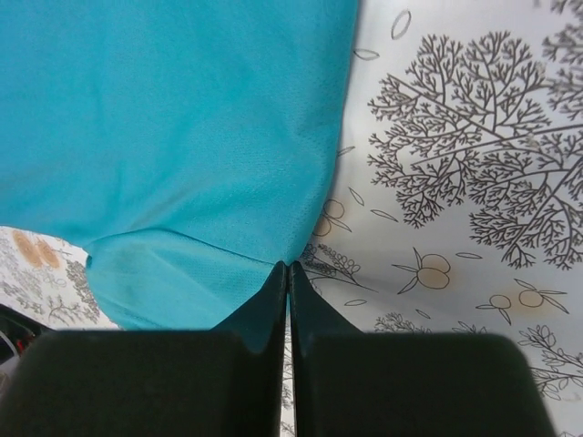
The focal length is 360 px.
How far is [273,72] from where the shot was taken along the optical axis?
12.2 cm

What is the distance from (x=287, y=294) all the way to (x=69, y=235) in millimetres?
212

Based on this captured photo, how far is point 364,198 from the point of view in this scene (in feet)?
0.422

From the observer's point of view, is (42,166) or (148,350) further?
(42,166)

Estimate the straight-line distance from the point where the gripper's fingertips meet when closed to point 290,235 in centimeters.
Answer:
1.4

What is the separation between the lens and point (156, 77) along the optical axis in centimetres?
15.2

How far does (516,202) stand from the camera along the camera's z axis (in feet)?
0.340

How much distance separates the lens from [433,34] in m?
0.096

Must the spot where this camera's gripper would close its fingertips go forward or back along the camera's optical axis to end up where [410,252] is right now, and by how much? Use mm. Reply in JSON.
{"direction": "back", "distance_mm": 20}

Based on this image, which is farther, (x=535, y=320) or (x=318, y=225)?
(x=318, y=225)

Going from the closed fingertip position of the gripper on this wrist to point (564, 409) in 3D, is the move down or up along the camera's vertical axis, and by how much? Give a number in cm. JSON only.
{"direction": "down", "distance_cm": 4.7}

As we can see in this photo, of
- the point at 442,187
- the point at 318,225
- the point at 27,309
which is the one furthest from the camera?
the point at 27,309

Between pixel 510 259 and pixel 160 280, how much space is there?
18.3 cm

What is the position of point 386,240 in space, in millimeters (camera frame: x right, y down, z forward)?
(35, 7, 132)

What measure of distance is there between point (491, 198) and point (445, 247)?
0.074 ft

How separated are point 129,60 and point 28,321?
1.423ft

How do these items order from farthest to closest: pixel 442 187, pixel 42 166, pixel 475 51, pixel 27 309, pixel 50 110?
pixel 27 309 → pixel 42 166 → pixel 50 110 → pixel 442 187 → pixel 475 51

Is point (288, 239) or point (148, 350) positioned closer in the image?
point (148, 350)

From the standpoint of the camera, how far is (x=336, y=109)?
0.119 metres

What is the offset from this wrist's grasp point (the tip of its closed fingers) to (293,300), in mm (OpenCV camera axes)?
(2, 3, -49)

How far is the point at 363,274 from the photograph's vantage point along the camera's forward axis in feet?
0.474

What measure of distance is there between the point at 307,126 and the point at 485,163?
0.190 ft

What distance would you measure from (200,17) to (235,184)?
0.063 m

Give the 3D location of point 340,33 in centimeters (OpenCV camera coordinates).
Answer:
(1.4, -5.6, 10.6)

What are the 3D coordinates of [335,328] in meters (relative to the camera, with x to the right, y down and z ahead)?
(0.010, 0.024, 0.080)

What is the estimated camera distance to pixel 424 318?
139 mm

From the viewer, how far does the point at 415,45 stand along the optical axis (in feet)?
0.325
